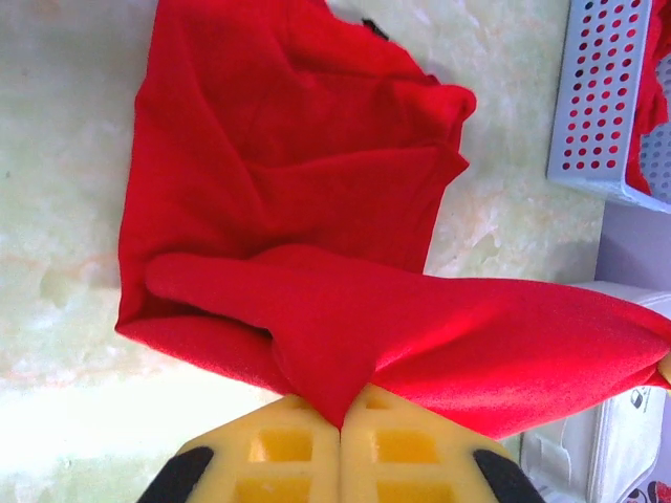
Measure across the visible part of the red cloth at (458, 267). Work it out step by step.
Real span ≈ 28.5 cm
Opposite edges: (136, 131), (664, 354)
Span in pixels = √((664 − 136)² + (354 − 131)²) = 573 px
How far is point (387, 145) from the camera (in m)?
0.306
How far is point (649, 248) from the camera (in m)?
0.601
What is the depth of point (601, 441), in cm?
43.9
